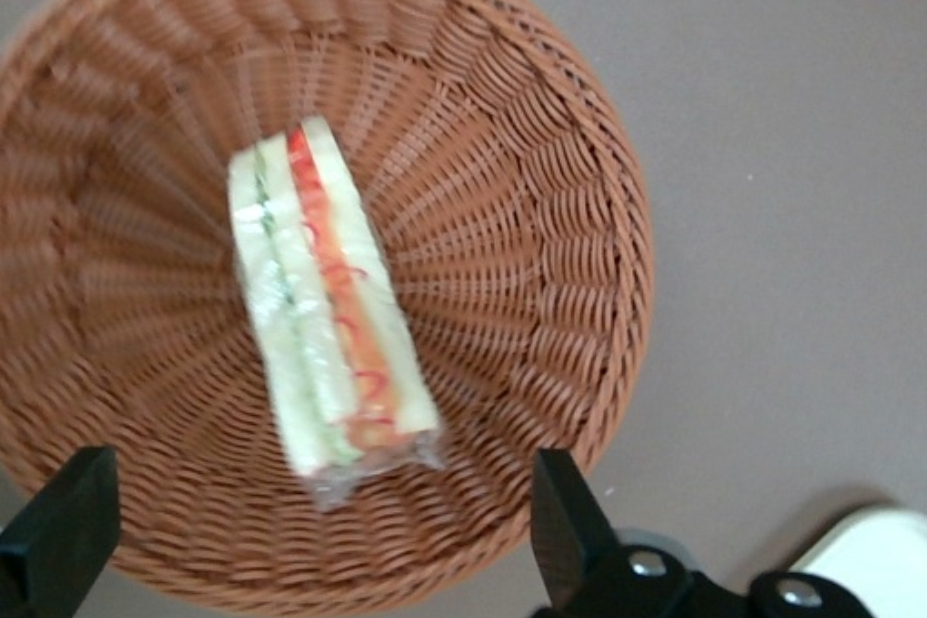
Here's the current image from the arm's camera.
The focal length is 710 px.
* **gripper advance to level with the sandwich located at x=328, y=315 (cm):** 8
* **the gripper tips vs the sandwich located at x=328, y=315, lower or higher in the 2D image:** lower
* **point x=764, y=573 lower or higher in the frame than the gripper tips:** lower
